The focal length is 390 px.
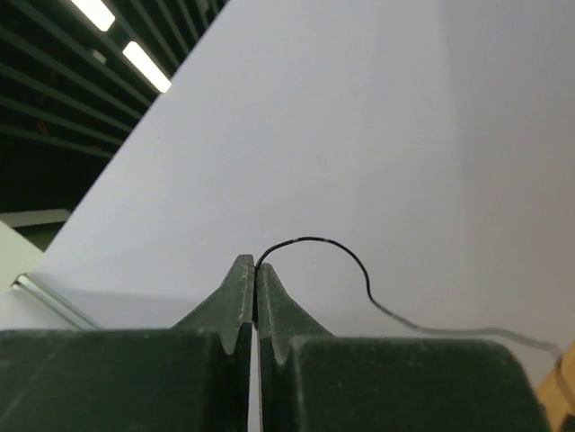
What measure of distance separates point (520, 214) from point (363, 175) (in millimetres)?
314

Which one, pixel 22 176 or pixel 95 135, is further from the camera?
pixel 95 135

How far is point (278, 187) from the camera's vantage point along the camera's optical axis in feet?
2.43

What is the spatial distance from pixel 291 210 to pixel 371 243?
16.6cm

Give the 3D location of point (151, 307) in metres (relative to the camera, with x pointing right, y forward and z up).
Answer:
(-0.265, 0.734, -0.177)

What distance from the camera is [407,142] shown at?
752 millimetres

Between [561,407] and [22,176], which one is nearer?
[561,407]

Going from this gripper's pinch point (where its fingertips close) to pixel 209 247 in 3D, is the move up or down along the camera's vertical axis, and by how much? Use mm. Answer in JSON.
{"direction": "down", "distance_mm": 39}

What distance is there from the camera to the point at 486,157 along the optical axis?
2.506 feet

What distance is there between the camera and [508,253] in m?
0.78

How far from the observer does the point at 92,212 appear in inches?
28.31

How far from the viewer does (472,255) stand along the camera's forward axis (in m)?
0.77

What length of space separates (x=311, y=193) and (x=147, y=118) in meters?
0.34

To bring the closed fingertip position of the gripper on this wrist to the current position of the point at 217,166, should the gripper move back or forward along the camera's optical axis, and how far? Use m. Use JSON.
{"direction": "forward", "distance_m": 0.582}

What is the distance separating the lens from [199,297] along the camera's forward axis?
2.426ft

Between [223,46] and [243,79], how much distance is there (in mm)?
72

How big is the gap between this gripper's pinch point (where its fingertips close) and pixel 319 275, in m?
0.62

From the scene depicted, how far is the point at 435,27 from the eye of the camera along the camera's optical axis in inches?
29.30

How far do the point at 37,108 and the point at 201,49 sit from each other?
2.11 meters

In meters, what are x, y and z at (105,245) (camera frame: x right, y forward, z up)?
(-0.352, 0.723, -0.056)

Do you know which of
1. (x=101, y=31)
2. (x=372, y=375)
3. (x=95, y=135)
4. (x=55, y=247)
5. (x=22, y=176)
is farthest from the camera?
(x=95, y=135)

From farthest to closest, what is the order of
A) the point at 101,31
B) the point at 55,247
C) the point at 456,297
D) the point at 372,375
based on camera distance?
1. the point at 101,31
2. the point at 456,297
3. the point at 55,247
4. the point at 372,375

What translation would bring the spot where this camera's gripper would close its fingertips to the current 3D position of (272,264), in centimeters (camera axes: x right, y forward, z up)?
(-1.8, 59.8, -7.2)

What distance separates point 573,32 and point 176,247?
33.35 inches

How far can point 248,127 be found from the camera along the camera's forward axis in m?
0.73

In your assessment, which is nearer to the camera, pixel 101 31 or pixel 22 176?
pixel 101 31

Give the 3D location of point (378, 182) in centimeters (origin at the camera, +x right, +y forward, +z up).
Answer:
(17.1, 75.2, 6.4)
